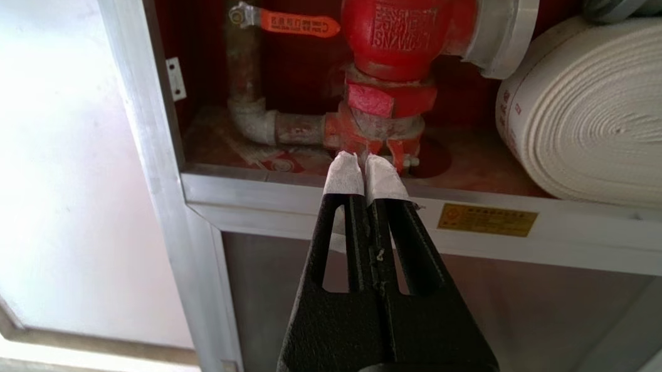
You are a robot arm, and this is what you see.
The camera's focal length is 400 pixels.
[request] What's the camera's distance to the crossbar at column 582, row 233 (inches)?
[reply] 16.1 in
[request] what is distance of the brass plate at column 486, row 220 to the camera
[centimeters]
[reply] 41.3 cm
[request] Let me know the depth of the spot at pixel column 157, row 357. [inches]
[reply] 42.6 in
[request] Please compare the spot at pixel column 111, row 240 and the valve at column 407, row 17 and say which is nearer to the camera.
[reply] The valve at column 407, row 17
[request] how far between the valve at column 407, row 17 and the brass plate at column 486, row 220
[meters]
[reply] 0.213 m
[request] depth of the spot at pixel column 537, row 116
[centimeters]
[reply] 38.1 cm
